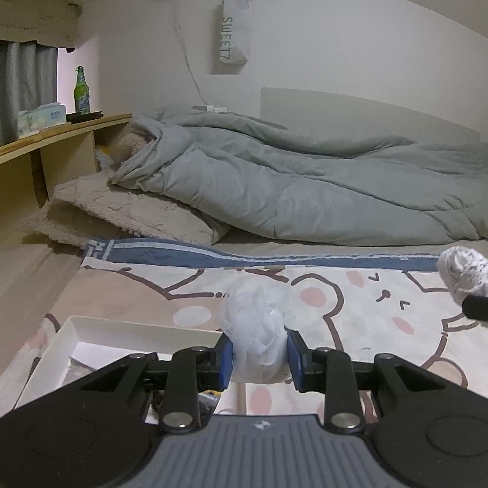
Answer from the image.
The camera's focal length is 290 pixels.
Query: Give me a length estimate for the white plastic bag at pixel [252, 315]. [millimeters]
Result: The true length of the white plastic bag at pixel [252, 315], not its pixel size, is 49 mm.
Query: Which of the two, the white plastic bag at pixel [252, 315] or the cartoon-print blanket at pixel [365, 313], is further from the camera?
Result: Between the white plastic bag at pixel [252, 315] and the cartoon-print blanket at pixel [365, 313], the greater distance from the camera belongs to the cartoon-print blanket.
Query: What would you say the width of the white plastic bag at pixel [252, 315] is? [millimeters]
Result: From the image, the width of the white plastic bag at pixel [252, 315] is estimated at 29 mm.
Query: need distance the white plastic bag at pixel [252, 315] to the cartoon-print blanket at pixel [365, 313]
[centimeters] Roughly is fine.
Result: The white plastic bag at pixel [252, 315] and the cartoon-print blanket at pixel [365, 313] are 40 cm apart.
